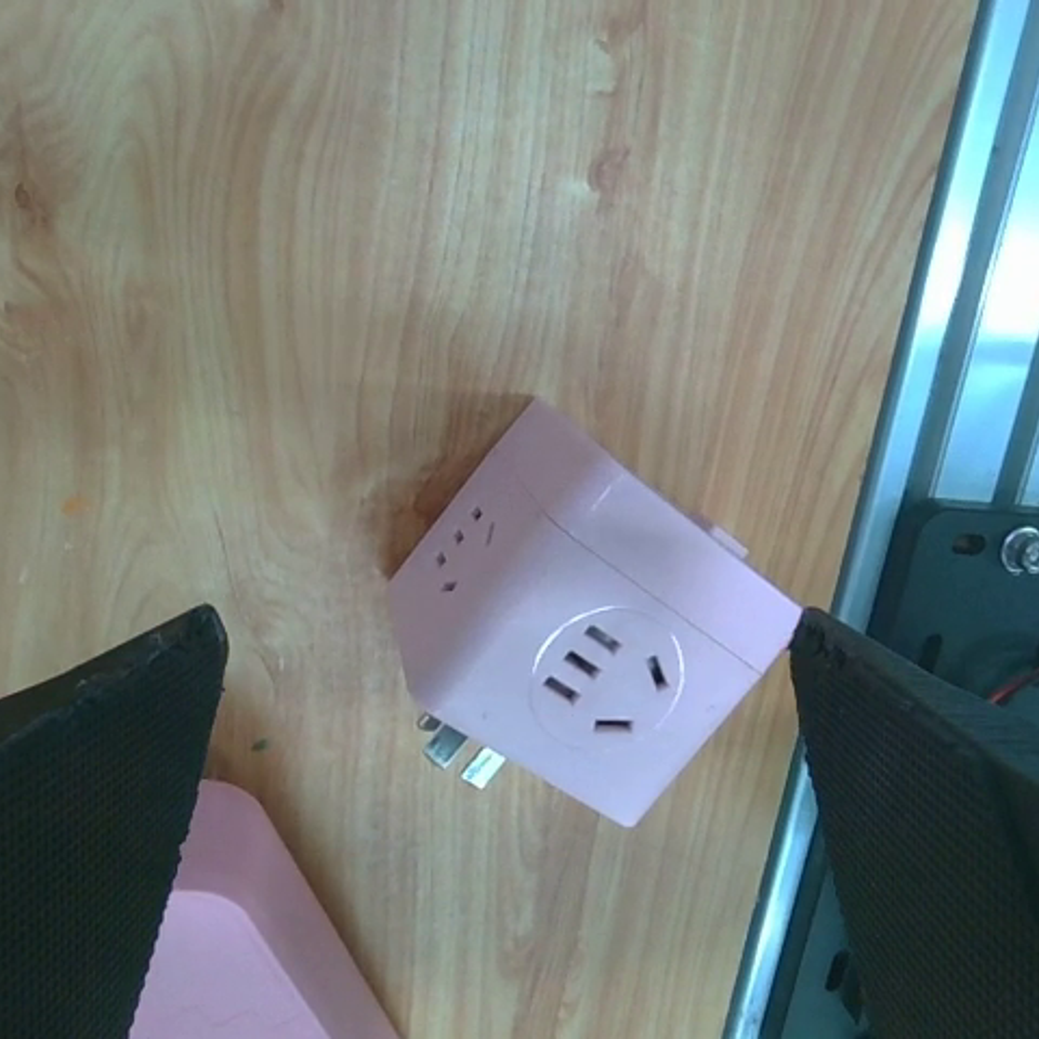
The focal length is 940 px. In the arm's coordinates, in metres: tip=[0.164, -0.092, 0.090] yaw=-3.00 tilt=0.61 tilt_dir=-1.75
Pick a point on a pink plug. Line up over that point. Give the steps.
Pink plug: at (596, 628)
Going straight down, the gripper lands at: (482, 574)
Error right in the picture ≈ 0.020 m
Error up in the picture ≈ -0.010 m
Picture right, in the arm's axes = (cos(yaw), sin(yaw)) = (cos(-3.00), sin(-3.00)) = (-0.990, -0.141)
Picture up, in the arm's axes = (-sin(yaw), cos(yaw)) = (0.141, -0.990)
Move = error right * picture right + error up * picture up = 0.020 * (-0.990, -0.141) + (-0.010) * (0.141, -0.990) = (-0.021, 0.007) m
New position = tip + move = (0.164, -0.092) + (-0.021, 0.007) = (0.143, -0.085) m
Length of the move = sqrt((-0.021)^2 + 0.007^2) = 0.022 m
Lined up already (within 0.02 m)? 0.022 >= 0.02, so no
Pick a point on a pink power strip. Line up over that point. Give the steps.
Pink power strip: at (252, 975)
Going straight down, the gripper lands at: (482, 574)
Error right in the picture ≈ -0.051 m
Error up in the picture ≈ -0.087 m
Picture right, in the arm's axes = (cos(yaw), sin(yaw)) = (cos(-3.00), sin(-3.00)) = (-0.990, -0.141)
Picture up, in the arm's axes = (-sin(yaw), cos(yaw)) = (0.141, -0.990)
Move = error right * picture right + error up * picture up = -0.051 * (-0.990, -0.141) + (-0.087) * (0.141, -0.990) = (0.038, 0.093) m
New position = tip + move = (0.164, -0.092) + (0.038, 0.093) = (0.202, 0.001) m
Length of the move = sqrt(0.038^2 + 0.093^2) = 0.100 m
Lined up already (within 0.02 m)? 0.100 >= 0.02, so no
